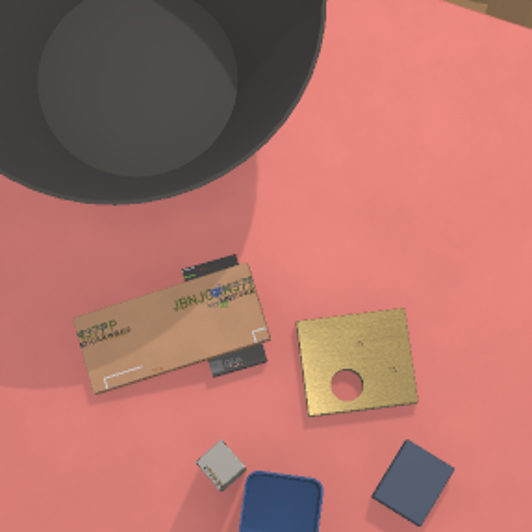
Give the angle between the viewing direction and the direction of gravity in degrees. 12
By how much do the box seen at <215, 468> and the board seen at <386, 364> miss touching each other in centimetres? 5.7
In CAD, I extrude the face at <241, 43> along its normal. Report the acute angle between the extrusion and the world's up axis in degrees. 65
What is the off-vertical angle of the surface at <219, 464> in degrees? 90
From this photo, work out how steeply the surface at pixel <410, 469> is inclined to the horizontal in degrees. 0
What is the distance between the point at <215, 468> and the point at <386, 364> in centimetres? 14.8
